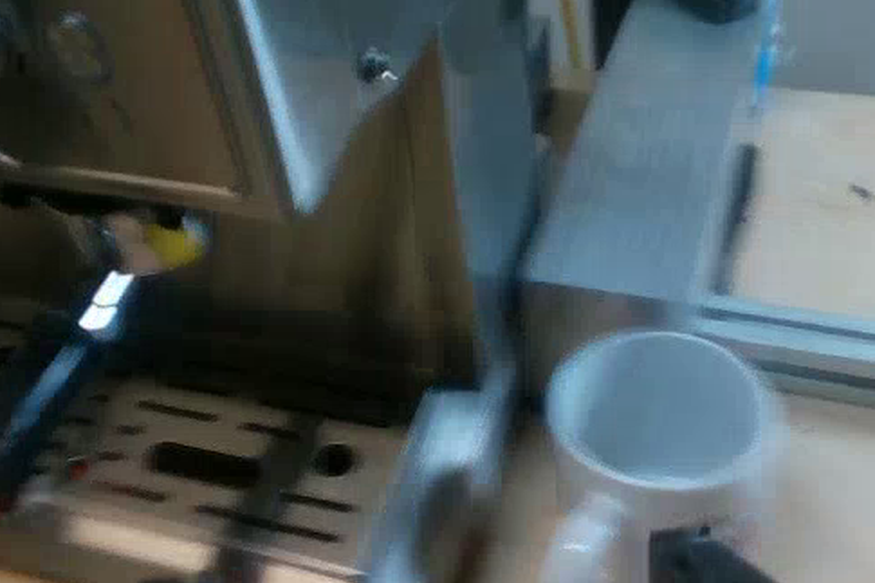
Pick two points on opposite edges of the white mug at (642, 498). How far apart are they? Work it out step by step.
Real span: about 7.8 cm
Edges: (558, 496), (763, 501)
Apparent span = sqrt((763 - 558)^2 + (501 - 496)^2) = 205 px
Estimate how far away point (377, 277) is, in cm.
46.9
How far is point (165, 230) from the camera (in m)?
0.395
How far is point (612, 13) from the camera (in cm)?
70.6
